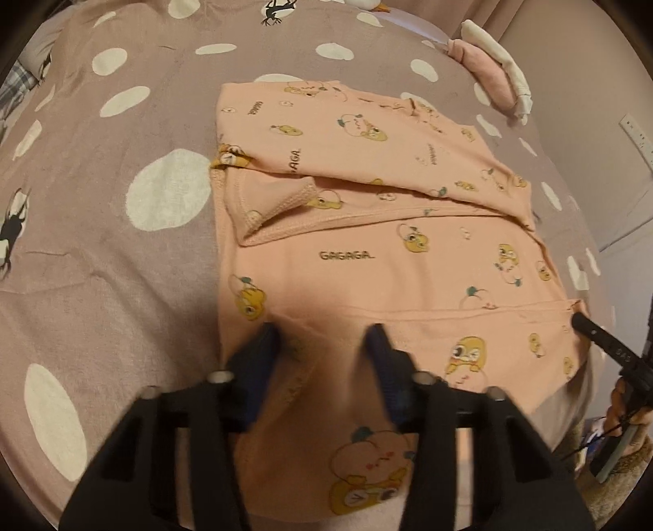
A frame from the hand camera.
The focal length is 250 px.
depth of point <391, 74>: 33 centimeters.
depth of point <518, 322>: 16 centimeters.
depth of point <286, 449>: 9 centimeters.
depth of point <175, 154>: 15 centimeters.
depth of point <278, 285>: 13 centimeters.
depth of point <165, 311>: 10 centimeters.
